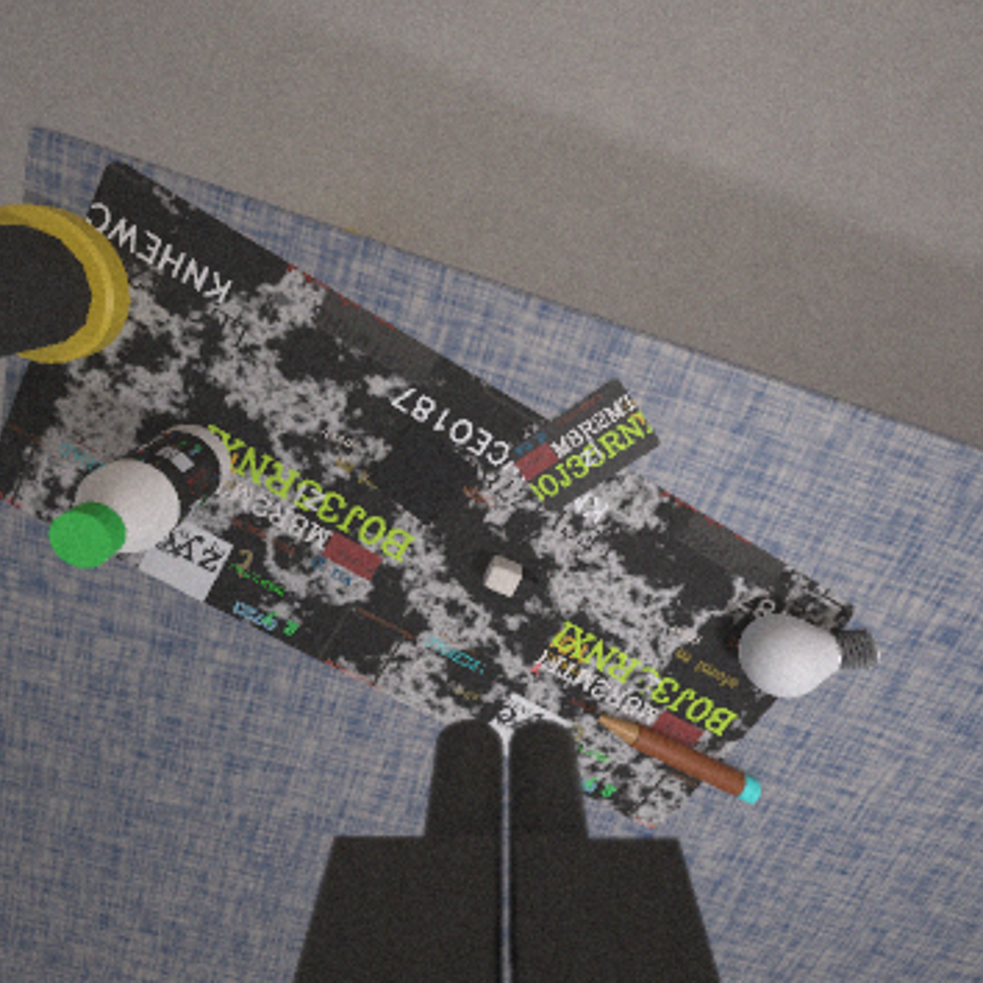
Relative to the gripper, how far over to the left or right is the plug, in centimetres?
right 0.3 centimeters
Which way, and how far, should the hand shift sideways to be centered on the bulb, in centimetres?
right 18.8 centimeters
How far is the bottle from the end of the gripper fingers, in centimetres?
about 28.7 centimeters
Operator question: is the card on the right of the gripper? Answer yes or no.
yes
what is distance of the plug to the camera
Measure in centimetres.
about 43.1 centimeters
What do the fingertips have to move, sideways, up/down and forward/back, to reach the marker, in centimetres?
right 13.0 centimeters, down 26.8 centimeters and forward 29.0 centimeters
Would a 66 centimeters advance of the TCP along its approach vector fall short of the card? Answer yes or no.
no
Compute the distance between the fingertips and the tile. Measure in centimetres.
about 31.0 centimeters
